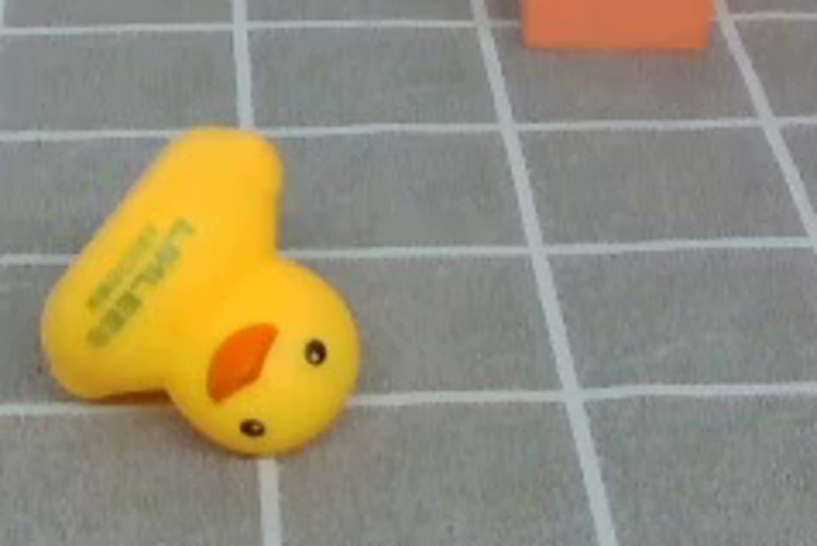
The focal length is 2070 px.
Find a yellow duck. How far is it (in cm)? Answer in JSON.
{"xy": [183, 303], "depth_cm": 29.8}
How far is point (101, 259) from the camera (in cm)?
30.1
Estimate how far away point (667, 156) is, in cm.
38.8
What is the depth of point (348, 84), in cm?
40.8
